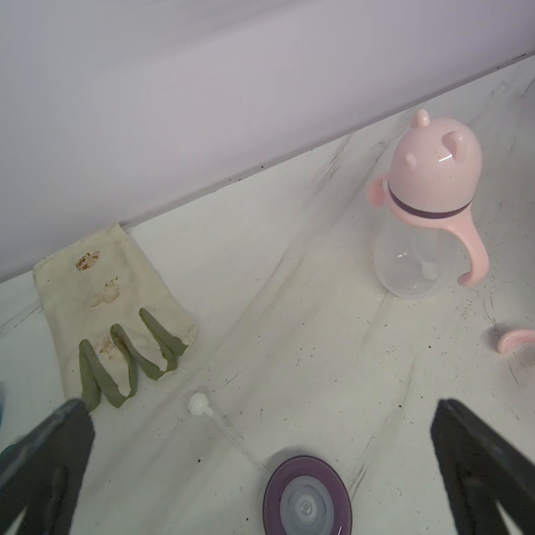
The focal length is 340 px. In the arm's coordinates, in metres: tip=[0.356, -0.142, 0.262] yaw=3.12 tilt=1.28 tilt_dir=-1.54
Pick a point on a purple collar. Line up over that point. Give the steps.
Purple collar: pixel (308, 501)
Spot straight below the gripper: below the picture
Offset right in the picture: about -0.004 m
Offset up in the picture: about 0.016 m
Picture right, in the arm's axes = (cos(yaw), sin(yaw)) = (cos(3.12), sin(3.12)) = (-1.000, 0.022)
Picture up, in the arm's axes = (-sin(yaw), cos(yaw)) = (-0.022, -1.000)
Move = offset right * picture right + offset up * picture up = -0.004 * (-1.000, 0.022) + 0.016 * (-0.022, -1.000) = (0.004, -0.016) m
New position = tip + move = (0.356, -0.142) + (0.004, -0.016) = (0.360, -0.158) m
Distance to move = sqrt(0.004^2 + (-0.016)^2) = 0.016 m
Lined up before the move (within 0.02 m)? 0.016 < 0.02, so yes
